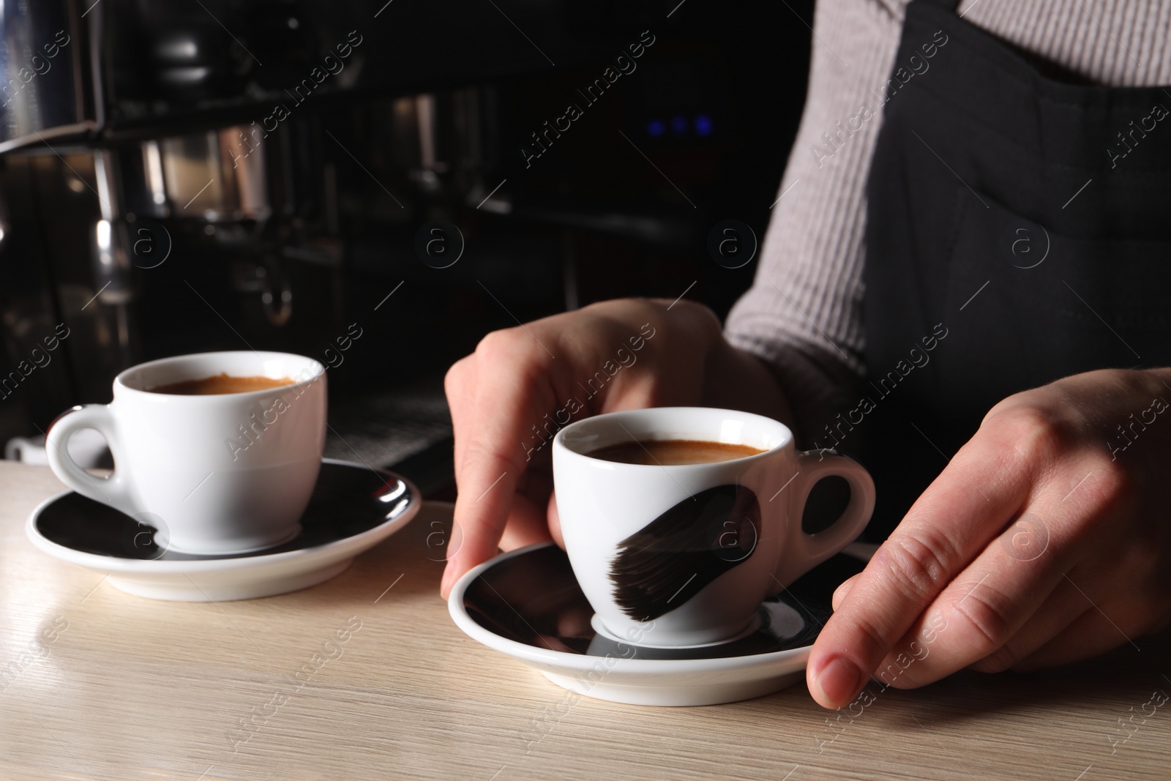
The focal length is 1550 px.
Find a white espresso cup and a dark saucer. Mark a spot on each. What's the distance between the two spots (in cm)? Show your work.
White espresso cup: pixel (694, 522), depth ≈ 42.8 cm
Dark saucer: pixel (565, 611), depth ≈ 46.3 cm
Gap in the image plane ≈ 4.7 cm
Depth gap = 46.3 - 42.8 = 3.5 cm
Distance = sqrt(gap in the image plane^2 + depth gap^2) = sqrt(4.7^2 + 3.5^2) = 5.9 cm
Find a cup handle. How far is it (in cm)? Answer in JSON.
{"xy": [840, 529], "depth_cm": 46.7}
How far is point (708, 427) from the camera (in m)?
0.472
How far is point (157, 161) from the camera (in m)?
0.699
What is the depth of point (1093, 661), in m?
0.444
